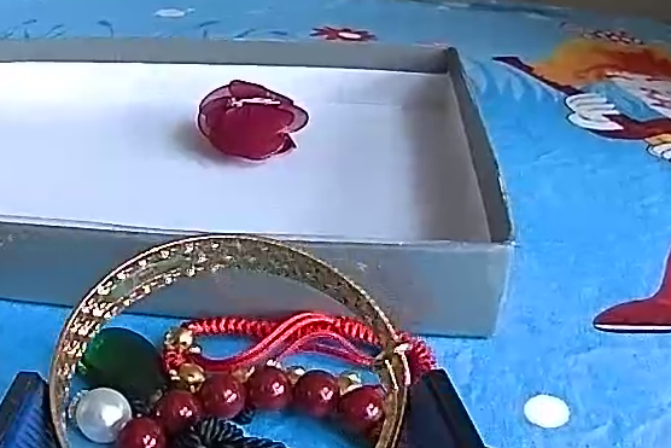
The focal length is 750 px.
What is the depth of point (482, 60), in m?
0.42
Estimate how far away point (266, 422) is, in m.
0.18
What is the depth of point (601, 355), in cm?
19.6
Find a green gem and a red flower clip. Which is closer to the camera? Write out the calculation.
Green gem: at (117, 359), depth ≈ 19.5 cm
Red flower clip: at (244, 120), depth ≈ 28.9 cm
Comparison: 19.5 < 28.9
Closer to the camera: green gem
